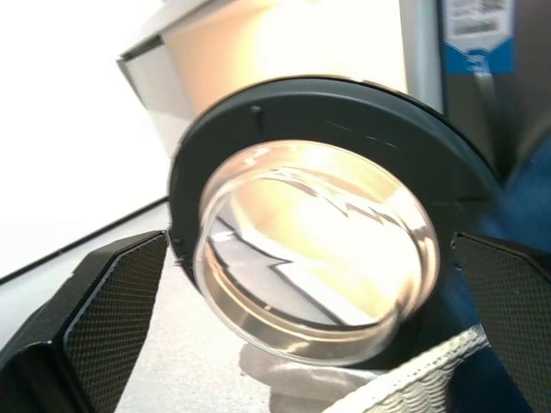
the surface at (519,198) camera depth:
0.34 m.
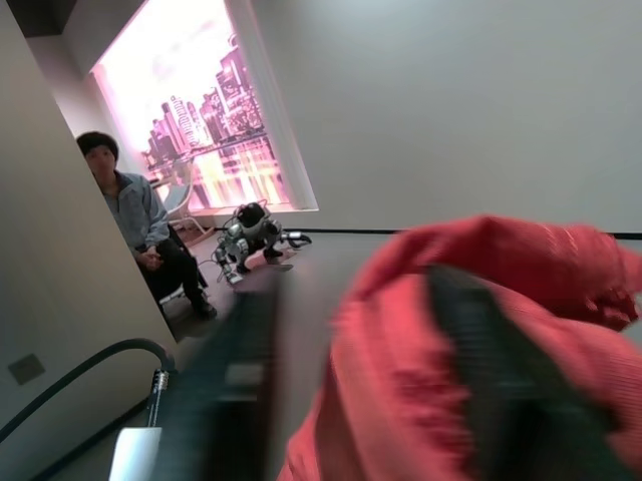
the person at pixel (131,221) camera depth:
2.07 m.
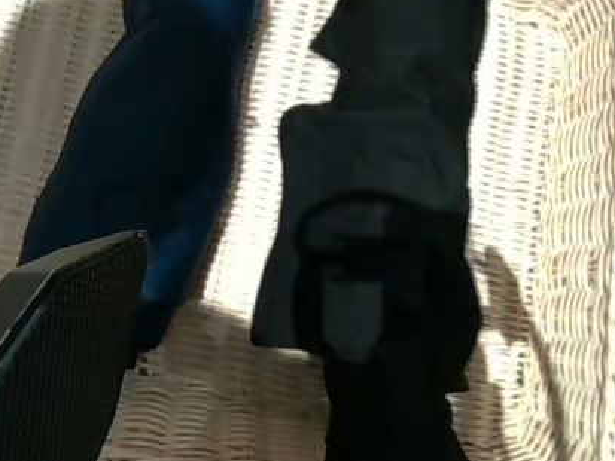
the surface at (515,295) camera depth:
0.34 m.
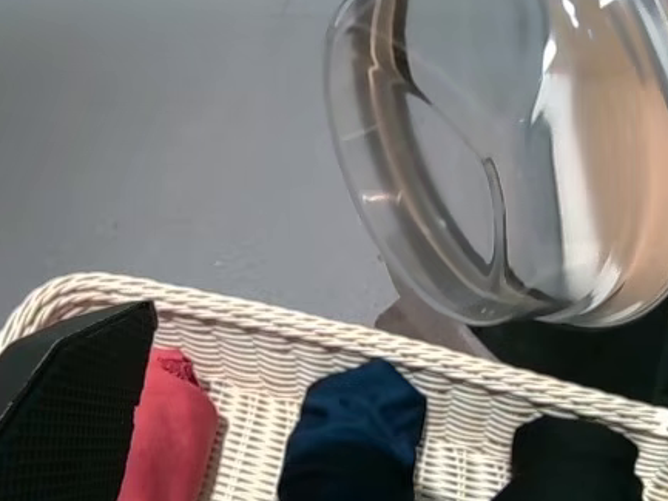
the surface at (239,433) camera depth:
0.38 m.
